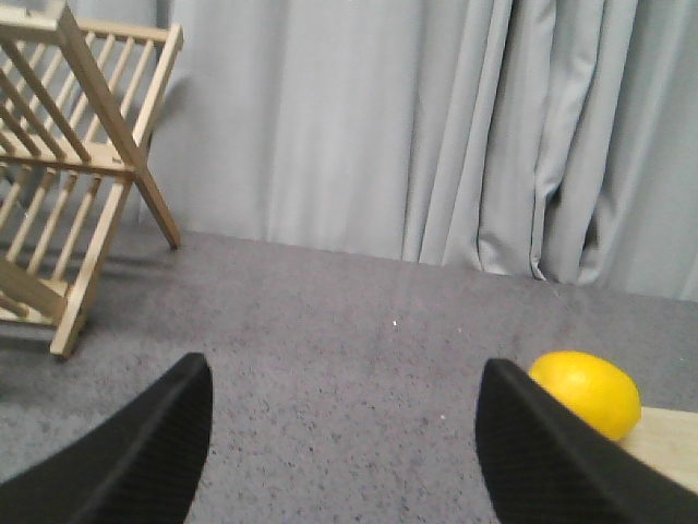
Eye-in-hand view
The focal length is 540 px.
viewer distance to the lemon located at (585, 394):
37 cm.
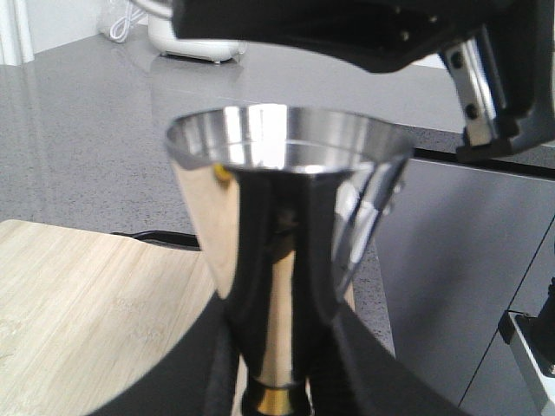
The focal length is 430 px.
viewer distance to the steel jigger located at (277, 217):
7 cm.
